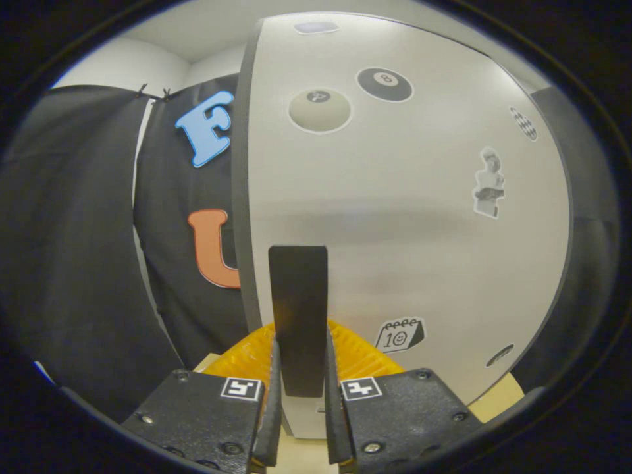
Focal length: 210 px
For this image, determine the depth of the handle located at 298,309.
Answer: 11.2 cm
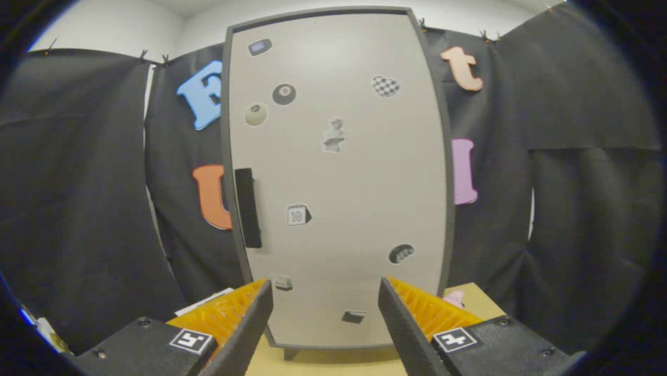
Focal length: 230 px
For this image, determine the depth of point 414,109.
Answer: 35.3 cm
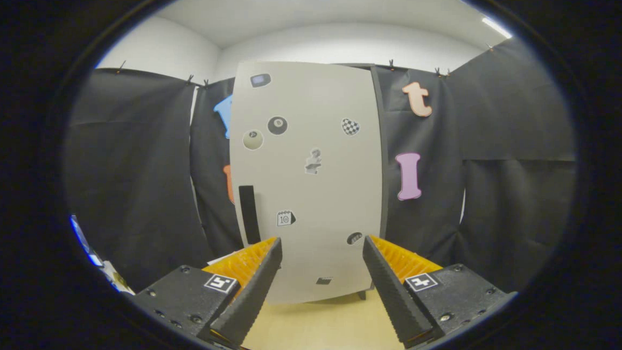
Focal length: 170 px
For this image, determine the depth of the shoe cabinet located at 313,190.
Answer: 30.4 cm
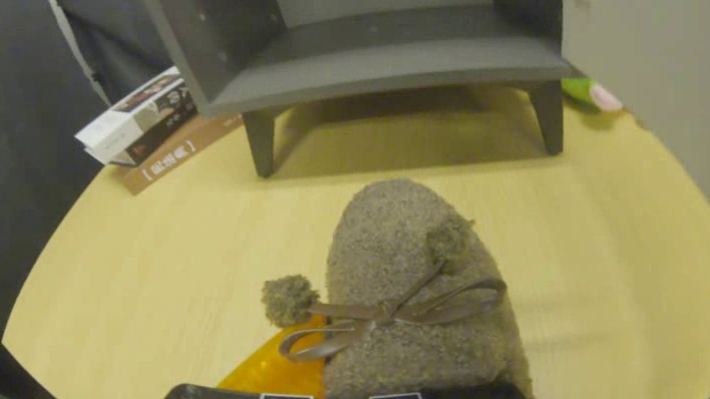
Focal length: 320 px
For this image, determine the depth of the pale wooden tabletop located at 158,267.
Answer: 31.1 cm
